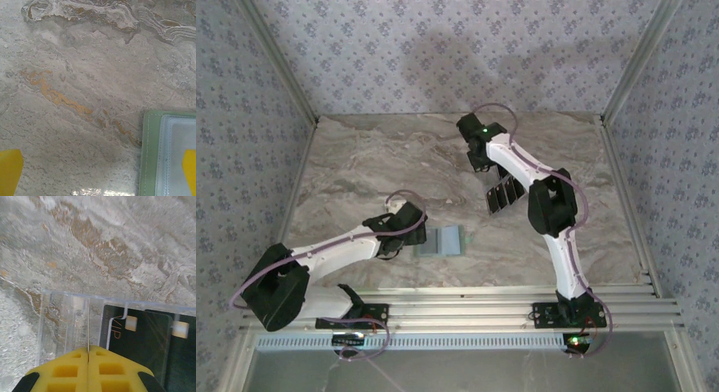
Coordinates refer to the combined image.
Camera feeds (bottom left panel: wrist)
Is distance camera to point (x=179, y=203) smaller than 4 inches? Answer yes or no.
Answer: no
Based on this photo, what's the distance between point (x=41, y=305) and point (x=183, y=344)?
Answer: 5.2 inches
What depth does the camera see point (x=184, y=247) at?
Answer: 9.2 inches
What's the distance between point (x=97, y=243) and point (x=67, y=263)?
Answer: 1.6 inches
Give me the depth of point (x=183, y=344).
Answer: 4.4 inches
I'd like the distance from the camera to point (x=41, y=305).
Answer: 6.5 inches
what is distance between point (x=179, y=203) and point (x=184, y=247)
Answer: 2.3 inches
